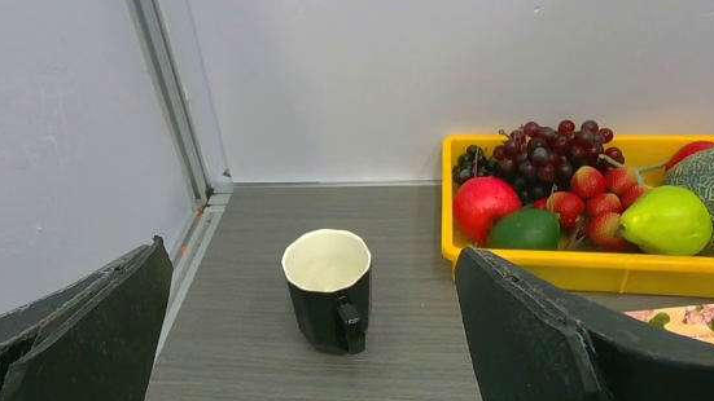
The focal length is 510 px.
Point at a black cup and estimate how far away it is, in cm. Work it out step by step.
Location: (328, 264)
Edge pixels: (323, 351), (327, 230)
Apparent size = √((327 - 323)² + (351 - 230)²) = 121 px
Actual size ≈ 12.1 cm
Depth = focal length · actual size / apparent size = 510 · 12.1 / 121 = 51.0 cm
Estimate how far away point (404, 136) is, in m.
0.726
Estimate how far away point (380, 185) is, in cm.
74.8
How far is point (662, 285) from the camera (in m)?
0.511
